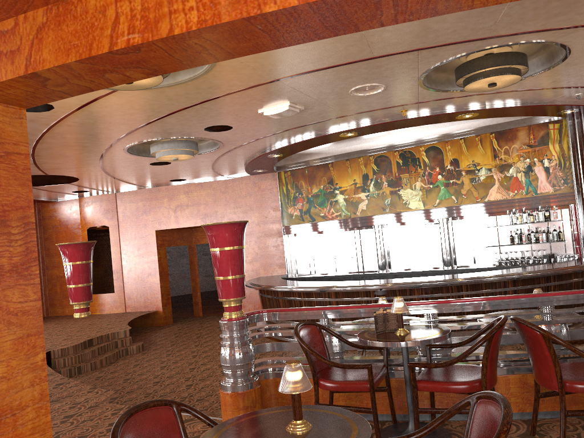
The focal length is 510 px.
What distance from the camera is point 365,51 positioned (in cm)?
495

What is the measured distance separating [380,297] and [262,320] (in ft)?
4.12

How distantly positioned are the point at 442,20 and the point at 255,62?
1.76 meters

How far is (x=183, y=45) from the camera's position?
1551 mm

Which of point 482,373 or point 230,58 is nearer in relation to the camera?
point 230,58

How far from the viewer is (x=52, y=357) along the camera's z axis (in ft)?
27.8

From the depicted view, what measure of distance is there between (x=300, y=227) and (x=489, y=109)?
5464 millimetres

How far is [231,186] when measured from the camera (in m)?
12.8

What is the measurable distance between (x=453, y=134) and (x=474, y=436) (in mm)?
8966

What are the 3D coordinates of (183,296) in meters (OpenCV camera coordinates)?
(-4.58, 2.99, 21.34)

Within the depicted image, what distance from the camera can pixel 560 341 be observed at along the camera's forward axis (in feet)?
9.45

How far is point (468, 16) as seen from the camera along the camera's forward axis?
4363 millimetres

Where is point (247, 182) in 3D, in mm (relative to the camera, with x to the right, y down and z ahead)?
(-1109, -1085, 12529)

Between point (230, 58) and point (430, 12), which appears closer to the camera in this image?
point (430, 12)

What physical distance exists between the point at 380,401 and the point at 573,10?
3.75m

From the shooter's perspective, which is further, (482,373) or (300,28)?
(482,373)

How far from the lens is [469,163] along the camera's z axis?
9.99 m

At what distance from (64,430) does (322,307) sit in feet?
8.07

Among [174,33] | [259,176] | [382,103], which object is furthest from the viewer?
[259,176]

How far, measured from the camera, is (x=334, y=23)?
4.89ft

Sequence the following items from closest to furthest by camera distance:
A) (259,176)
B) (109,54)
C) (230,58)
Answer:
(109,54)
(230,58)
(259,176)

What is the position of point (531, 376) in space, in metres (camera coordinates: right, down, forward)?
(1.71, 1.08, 3.61)

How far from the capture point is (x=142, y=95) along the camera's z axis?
564 centimetres
